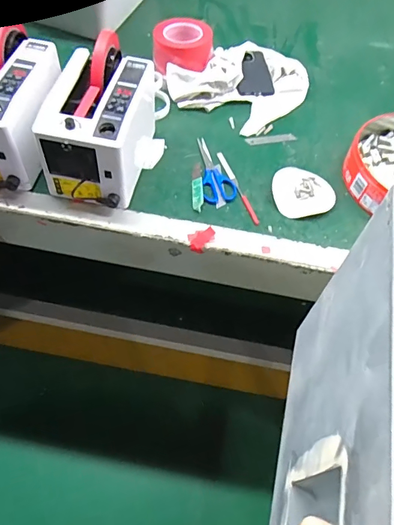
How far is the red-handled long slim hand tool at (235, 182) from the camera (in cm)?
75.1
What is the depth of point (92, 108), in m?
0.62
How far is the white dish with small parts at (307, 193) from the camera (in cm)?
75.0
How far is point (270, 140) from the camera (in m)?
0.83
